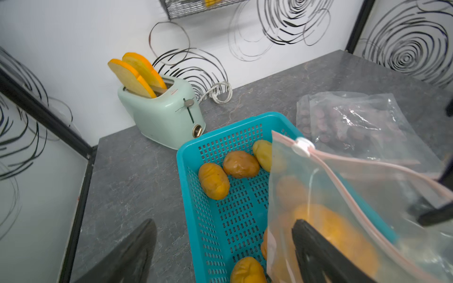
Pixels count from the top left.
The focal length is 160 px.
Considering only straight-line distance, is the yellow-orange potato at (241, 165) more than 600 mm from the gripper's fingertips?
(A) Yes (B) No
B
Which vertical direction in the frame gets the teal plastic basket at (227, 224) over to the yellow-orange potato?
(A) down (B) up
B
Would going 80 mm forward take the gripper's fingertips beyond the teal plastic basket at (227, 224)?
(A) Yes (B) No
B
